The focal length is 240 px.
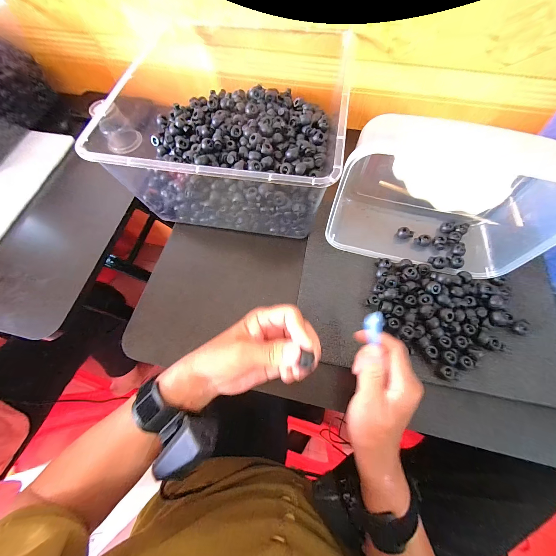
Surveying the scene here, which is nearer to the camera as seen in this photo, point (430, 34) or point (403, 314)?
point (403, 314)

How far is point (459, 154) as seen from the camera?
0.314m

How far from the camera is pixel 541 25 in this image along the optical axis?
30.9cm

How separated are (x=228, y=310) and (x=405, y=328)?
230mm

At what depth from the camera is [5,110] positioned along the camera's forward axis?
0.452 meters

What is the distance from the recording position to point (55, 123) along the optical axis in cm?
52.9

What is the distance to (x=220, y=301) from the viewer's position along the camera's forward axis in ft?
1.144

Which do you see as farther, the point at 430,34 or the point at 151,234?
the point at 151,234

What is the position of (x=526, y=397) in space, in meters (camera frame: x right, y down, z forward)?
(0.284, 0.137, 0.277)

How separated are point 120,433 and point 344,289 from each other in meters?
0.302

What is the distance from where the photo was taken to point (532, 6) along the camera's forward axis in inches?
11.81

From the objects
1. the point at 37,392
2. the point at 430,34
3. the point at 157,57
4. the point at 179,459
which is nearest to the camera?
the point at 179,459

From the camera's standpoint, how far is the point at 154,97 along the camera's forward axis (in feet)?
2.316

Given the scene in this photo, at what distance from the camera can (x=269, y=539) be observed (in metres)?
0.240

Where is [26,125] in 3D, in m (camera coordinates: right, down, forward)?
(-0.507, -0.308, 0.489)

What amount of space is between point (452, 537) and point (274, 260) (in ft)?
1.602

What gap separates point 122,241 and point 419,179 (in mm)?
582

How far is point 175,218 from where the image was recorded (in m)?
0.395

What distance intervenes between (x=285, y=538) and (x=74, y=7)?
0.807 m

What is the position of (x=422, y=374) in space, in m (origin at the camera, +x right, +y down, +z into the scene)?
(0.180, 0.120, 0.302)

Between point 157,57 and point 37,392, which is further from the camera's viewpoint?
point 37,392

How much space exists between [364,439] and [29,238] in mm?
576

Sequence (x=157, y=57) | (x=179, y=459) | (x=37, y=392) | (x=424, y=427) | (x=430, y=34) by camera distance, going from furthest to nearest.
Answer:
(x=37, y=392)
(x=157, y=57)
(x=430, y=34)
(x=424, y=427)
(x=179, y=459)
